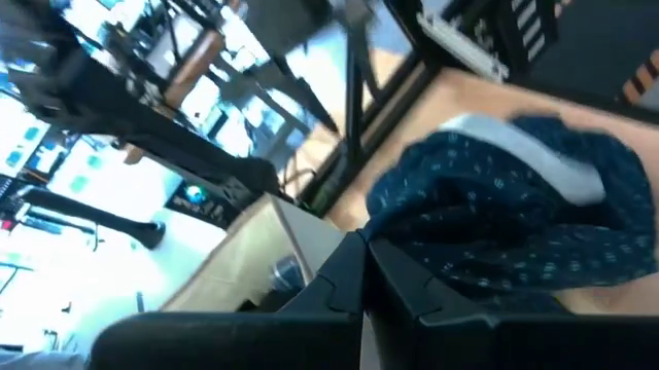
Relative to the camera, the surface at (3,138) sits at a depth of 2.88 m.
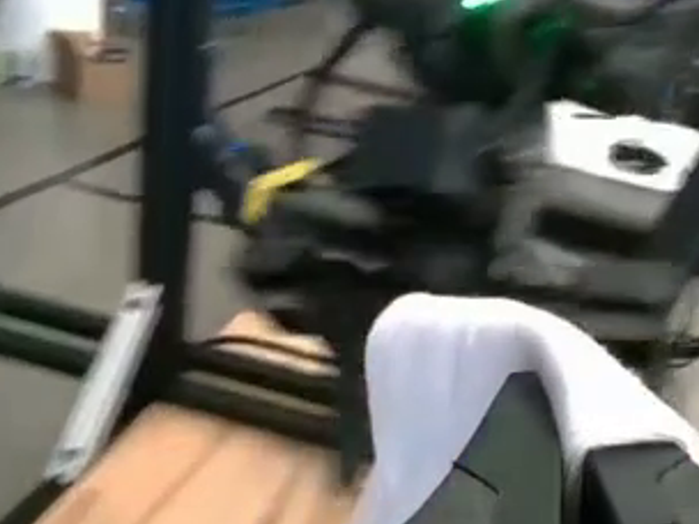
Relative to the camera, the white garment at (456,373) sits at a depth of 0.11 m.
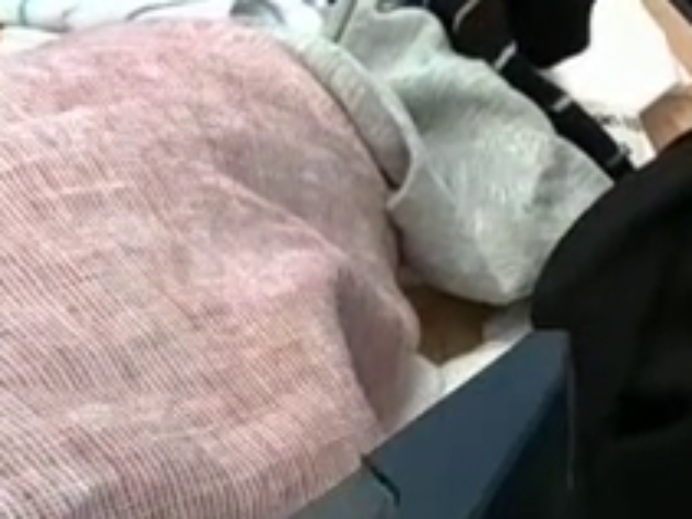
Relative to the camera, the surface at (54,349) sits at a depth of 0.16 m.
